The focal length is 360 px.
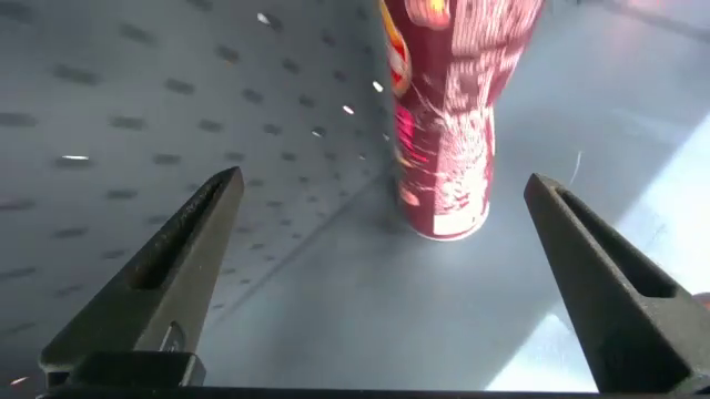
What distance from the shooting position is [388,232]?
0.273 metres

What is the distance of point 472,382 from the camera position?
0.710 feet

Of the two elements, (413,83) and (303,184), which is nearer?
(413,83)

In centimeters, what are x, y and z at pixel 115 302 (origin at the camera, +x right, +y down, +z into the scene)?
(-4.9, 2.0, 7.4)

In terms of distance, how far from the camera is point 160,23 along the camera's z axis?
0.129 meters

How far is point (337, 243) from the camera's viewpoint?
0.274 metres

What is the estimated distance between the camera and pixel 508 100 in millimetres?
323

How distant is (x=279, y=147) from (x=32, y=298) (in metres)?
0.131

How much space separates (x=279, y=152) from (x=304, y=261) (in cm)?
9.7

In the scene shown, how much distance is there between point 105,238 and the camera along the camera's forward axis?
0.163 meters

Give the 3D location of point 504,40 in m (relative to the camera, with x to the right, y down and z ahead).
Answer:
(0.054, -0.059, 0.130)

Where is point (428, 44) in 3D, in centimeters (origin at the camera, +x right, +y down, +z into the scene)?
(2.7, -5.8, 13.2)

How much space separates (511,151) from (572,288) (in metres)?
0.219

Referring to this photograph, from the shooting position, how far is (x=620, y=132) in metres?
0.291

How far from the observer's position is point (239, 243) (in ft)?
0.747

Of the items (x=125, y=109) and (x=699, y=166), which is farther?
(x=699, y=166)

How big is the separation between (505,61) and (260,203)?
5.94 inches

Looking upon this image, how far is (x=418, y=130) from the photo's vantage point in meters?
0.173

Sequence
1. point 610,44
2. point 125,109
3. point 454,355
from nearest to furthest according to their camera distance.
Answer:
point 125,109 → point 454,355 → point 610,44

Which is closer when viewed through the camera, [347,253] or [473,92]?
[473,92]

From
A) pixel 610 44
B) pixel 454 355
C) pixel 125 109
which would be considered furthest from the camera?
pixel 610 44

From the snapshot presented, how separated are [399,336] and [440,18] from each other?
0.187 metres

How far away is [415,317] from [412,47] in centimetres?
17.0
